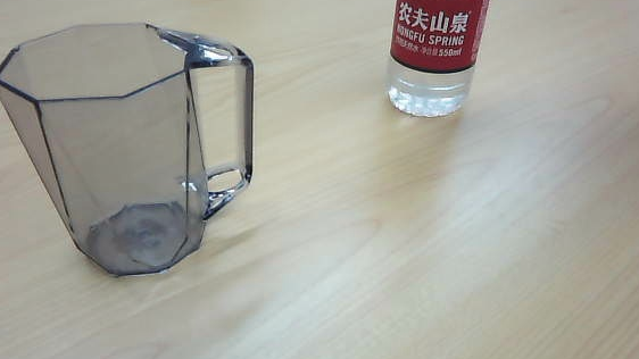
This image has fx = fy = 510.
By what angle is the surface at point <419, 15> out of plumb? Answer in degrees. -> ~1 deg
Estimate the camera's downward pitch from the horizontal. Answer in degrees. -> ~36 deg
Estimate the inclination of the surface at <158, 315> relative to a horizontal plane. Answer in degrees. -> ~0 deg
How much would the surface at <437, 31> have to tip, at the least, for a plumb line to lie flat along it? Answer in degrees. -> ~2 deg
